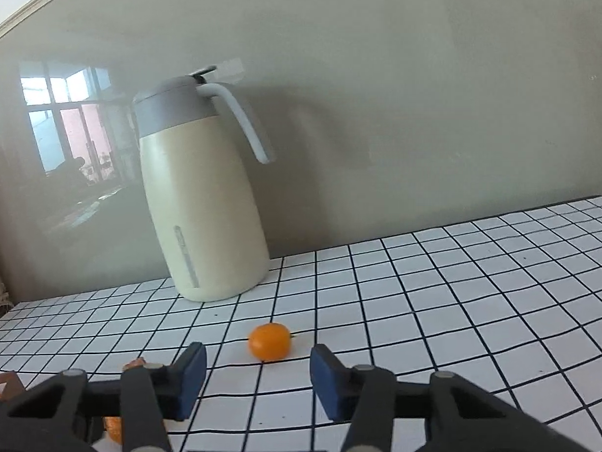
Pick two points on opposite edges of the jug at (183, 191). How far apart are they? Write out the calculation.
Physical span ≈ 12.6 cm
Opposite edges: (147, 201), (247, 175)
Span in the image = √((247 - 147)² + (201 - 175)²) = 103 px
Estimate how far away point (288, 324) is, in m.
0.360
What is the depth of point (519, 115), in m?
0.417
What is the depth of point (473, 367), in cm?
22.9
